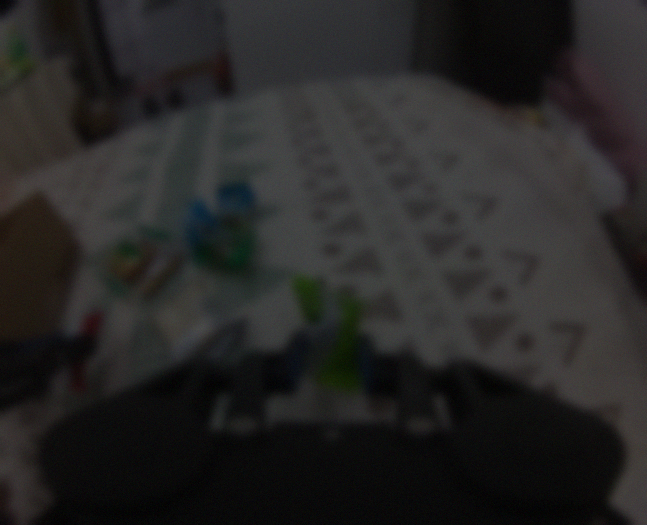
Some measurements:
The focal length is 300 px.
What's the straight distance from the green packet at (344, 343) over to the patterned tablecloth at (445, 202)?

About 223 mm.

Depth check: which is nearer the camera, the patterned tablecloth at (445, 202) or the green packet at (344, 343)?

The green packet.

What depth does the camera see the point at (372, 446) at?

About 51 mm.

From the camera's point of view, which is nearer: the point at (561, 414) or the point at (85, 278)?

The point at (561, 414).

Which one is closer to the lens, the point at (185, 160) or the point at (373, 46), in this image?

The point at (185, 160).

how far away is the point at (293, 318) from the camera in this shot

About 227 mm.

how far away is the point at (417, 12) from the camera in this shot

About 1069 mm.

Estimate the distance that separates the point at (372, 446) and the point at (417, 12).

About 1710 mm.

